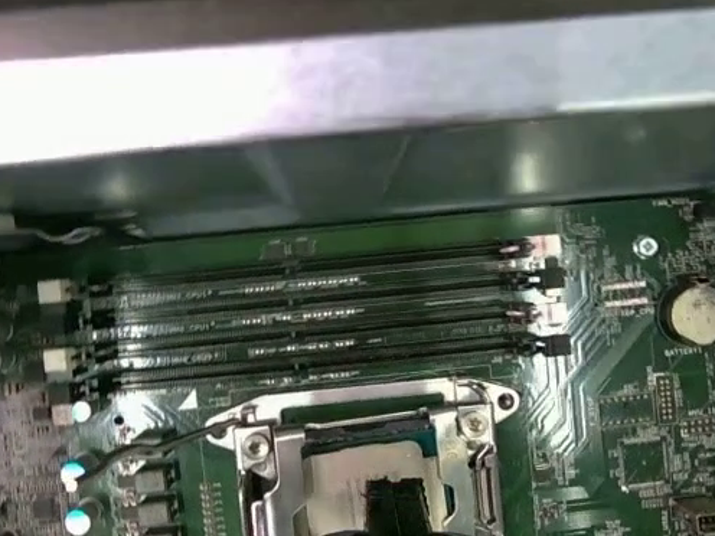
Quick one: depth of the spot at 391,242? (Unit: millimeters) 186
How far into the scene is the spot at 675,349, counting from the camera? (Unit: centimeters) 19.1
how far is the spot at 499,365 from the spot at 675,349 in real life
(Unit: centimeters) 6.1
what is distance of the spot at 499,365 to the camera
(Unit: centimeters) 18.8
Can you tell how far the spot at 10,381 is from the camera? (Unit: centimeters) 18.2
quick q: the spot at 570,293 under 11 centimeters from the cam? no
